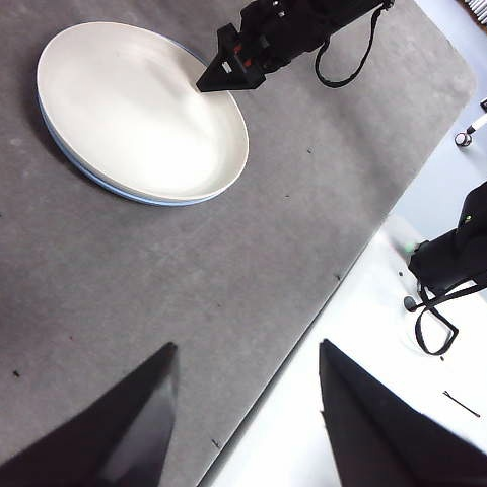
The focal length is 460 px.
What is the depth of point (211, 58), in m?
0.55
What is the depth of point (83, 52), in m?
0.44
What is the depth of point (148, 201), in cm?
41.5
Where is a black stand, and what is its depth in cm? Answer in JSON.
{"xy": [476, 232], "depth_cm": 46.1}
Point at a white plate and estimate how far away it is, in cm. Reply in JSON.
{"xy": [136, 107], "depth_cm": 46.0}
